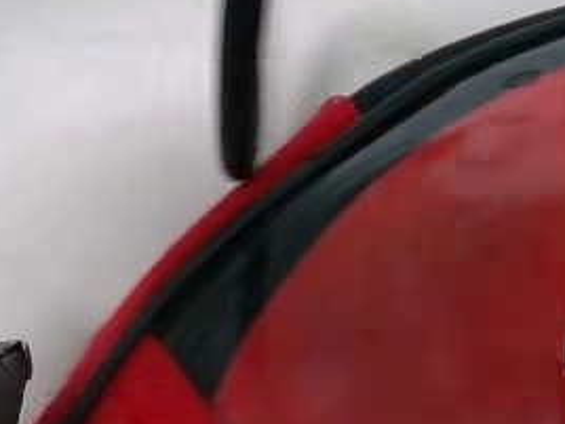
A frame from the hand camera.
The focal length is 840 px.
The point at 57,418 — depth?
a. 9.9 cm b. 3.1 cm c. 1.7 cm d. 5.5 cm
a
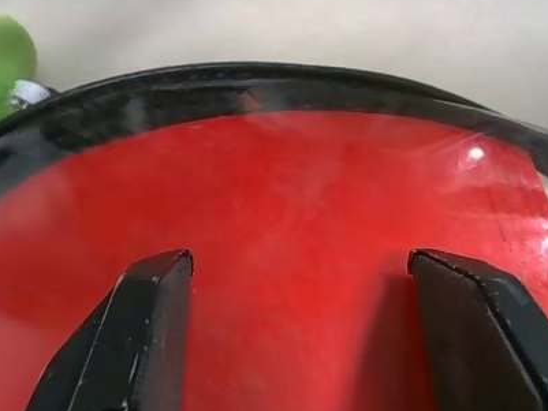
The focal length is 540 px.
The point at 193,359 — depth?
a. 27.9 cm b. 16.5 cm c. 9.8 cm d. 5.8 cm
c
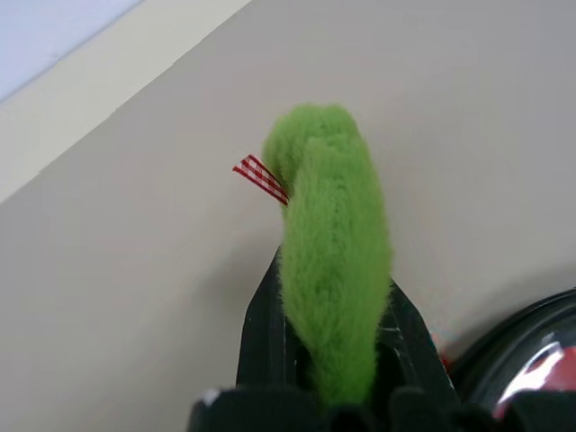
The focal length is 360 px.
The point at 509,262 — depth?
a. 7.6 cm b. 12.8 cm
b
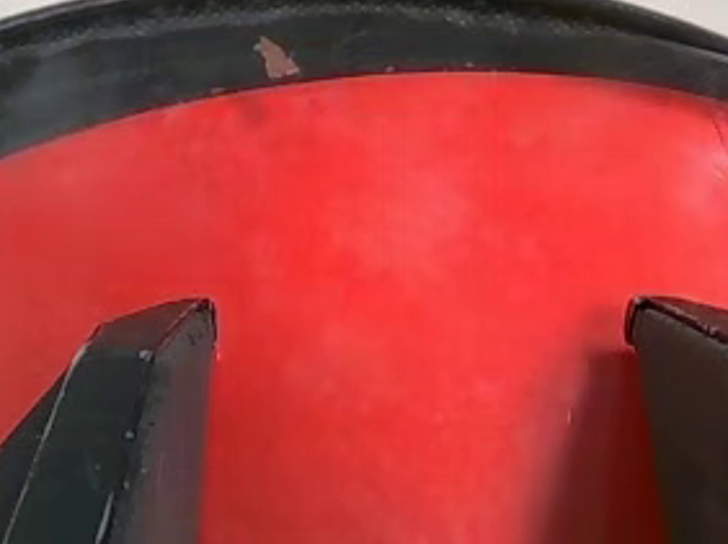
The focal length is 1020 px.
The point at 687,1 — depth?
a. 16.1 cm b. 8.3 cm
a
